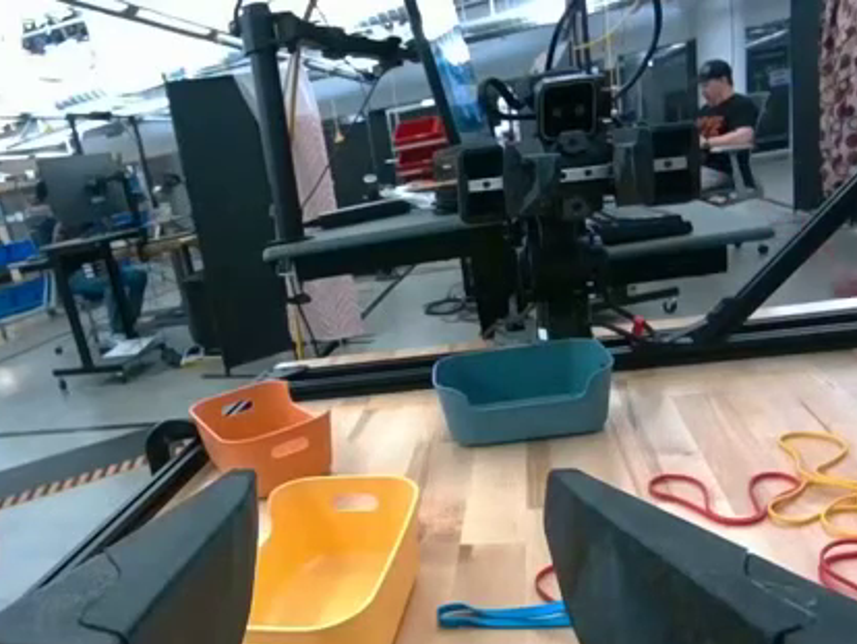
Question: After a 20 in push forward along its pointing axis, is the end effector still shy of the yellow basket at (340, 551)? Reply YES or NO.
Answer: NO.

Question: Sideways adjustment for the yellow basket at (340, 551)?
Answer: Left: 1.3 cm.

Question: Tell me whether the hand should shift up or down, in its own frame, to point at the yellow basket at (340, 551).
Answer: Down.

